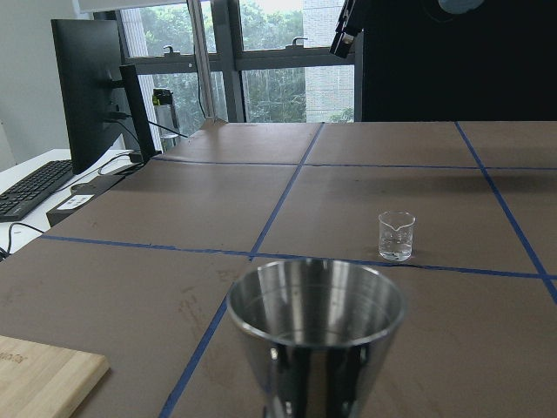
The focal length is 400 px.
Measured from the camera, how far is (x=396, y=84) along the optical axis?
4.577 feet

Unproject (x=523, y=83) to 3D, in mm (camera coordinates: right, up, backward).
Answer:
(808, 423, -1332)

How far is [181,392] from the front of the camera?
39.9cm

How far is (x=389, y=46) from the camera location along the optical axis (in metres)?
1.35

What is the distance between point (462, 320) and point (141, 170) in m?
0.80

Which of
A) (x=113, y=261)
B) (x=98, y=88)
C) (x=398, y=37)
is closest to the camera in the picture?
(x=113, y=261)

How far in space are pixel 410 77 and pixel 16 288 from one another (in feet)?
4.21

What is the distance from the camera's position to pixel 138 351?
45.3 cm

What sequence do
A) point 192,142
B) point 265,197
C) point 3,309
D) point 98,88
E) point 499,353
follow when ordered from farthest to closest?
point 192,142
point 98,88
point 265,197
point 3,309
point 499,353

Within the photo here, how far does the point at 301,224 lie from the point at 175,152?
56.1cm

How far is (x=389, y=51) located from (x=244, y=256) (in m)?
1.05

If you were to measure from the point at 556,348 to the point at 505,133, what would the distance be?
809 mm

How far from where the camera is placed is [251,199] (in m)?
0.80

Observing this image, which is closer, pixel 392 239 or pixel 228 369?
pixel 228 369

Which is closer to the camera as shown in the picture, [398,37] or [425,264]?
[425,264]

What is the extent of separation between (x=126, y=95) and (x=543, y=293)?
103.2cm

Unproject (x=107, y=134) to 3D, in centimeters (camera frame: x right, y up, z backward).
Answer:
(-45.4, 20.3, -107.0)

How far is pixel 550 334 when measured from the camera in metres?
0.43

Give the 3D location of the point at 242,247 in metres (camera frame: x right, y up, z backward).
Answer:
(-0.058, -0.058, -0.641)

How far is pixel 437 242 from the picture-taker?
0.62 m

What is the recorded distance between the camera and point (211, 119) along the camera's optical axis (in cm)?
136.6

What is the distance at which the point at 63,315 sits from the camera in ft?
1.70

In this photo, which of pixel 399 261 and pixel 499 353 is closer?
pixel 499 353
